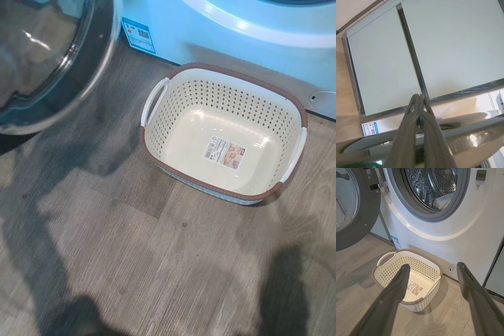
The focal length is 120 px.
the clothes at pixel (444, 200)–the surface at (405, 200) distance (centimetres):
19.8
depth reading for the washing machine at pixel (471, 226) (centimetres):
33.7
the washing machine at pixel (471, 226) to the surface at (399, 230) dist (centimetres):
41.2
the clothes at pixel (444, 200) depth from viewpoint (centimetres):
55.7
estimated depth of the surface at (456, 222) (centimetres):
38.7
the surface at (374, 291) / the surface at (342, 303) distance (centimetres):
16.4
